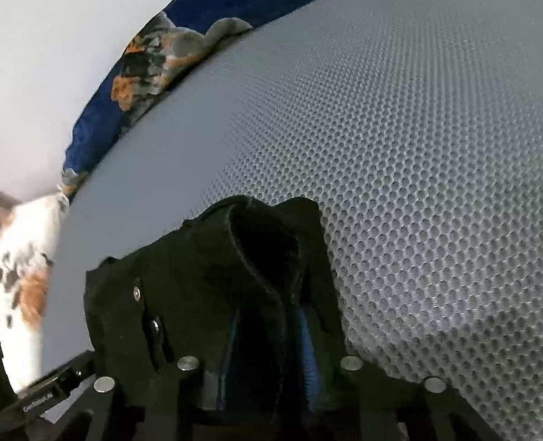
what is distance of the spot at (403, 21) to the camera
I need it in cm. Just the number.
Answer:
18.9
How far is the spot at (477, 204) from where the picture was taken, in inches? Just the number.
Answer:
4.4
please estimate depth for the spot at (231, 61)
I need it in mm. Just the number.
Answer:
341
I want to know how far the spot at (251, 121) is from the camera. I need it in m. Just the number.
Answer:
0.247
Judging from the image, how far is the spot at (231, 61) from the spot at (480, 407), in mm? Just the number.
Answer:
425
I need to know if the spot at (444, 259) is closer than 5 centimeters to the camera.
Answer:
Nope
